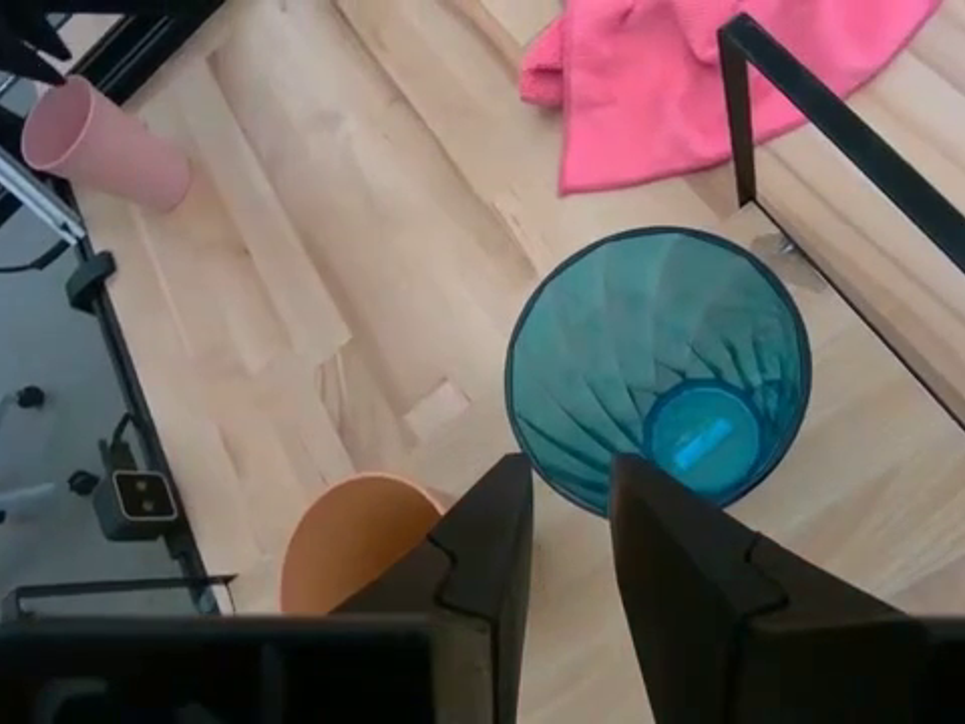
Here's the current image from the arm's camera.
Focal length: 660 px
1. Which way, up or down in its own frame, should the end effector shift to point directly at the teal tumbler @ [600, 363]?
down
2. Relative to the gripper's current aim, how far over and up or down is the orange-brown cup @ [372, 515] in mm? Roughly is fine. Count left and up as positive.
(77, -109)
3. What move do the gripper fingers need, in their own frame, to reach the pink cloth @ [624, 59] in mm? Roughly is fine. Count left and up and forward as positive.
(-60, 97, 402)
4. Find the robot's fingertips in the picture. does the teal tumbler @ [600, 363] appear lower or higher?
higher
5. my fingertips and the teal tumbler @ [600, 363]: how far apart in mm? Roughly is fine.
115
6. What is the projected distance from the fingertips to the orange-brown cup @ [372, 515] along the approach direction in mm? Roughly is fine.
156
